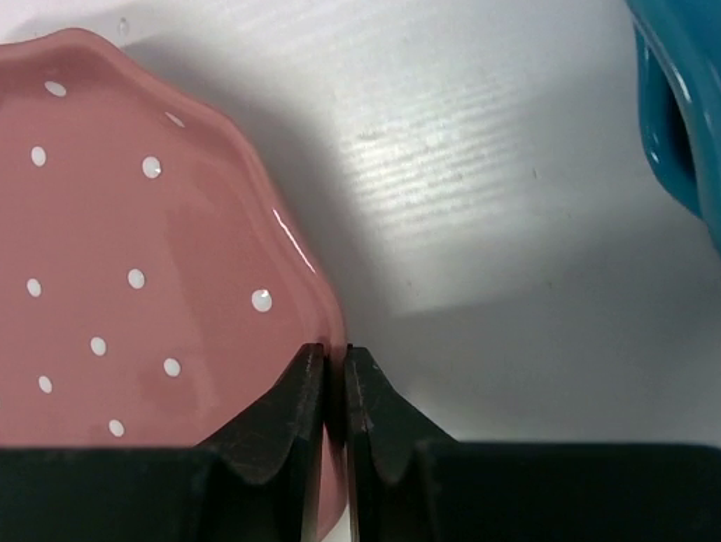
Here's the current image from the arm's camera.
Check if the turquoise plate at (x=717, y=101) is closer to camera than the pink plate at (x=73, y=269).
yes

Check if point (x=212, y=268) is closer to camera than point (x=625, y=118).
no

Check if point (x=104, y=391) is closer to camera than point (x=707, y=377).
no

depth of point (x=479, y=290)
about 0.148 meters

From the camera, how far is point (x=658, y=342)?
about 0.138 meters

please estimate depth for point (x=198, y=27)
about 0.158 meters

What's the straight distance from point (x=625, y=118) over to the turquoise plate at (x=717, y=101)?
about 0.048 meters

